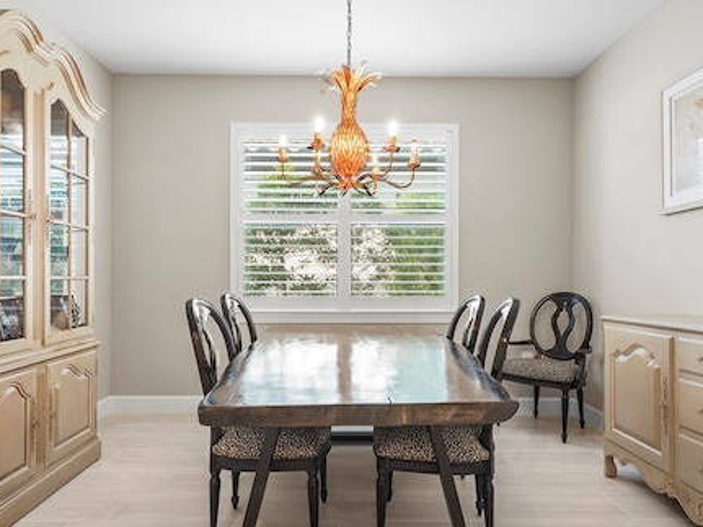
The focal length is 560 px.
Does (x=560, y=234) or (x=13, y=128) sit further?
(x=560, y=234)

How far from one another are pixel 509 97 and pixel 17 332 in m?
3.87

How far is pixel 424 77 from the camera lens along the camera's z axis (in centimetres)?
459

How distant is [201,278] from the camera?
14.7ft

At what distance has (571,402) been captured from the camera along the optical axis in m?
4.41

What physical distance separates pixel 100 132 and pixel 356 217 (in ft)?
6.77

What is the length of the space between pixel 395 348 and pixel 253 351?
67cm

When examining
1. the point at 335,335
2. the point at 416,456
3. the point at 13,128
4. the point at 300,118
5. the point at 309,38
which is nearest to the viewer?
the point at 416,456

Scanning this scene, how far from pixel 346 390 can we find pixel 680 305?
2387 mm

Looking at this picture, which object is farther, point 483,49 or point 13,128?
point 483,49

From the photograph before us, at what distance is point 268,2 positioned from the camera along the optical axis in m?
3.39

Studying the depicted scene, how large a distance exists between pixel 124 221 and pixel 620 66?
3.82 meters

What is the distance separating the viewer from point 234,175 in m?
4.54

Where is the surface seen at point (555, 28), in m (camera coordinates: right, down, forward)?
(1.33, -1.52, 3.77)

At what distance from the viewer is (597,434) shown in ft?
12.7

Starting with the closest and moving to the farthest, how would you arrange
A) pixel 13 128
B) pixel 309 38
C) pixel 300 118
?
pixel 13 128, pixel 309 38, pixel 300 118

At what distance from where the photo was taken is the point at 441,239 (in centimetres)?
460

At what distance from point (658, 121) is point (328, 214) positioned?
2.37m

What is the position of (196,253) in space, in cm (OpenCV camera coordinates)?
(-125, -7, 450)

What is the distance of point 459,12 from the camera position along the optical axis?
3521 millimetres

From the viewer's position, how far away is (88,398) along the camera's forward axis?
3196 mm

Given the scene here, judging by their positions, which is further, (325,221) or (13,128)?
(325,221)

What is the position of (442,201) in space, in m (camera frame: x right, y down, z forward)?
(0.74, -0.50, 4.62)
